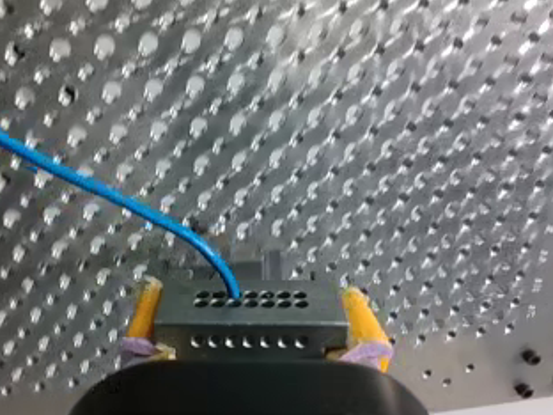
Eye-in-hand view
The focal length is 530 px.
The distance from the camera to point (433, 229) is 318 mm.
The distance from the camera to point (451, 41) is 273 mm.
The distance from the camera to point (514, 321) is 358 mm.
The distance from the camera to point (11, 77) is 244 mm.
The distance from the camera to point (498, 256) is 333 mm.
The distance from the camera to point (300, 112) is 274 mm.
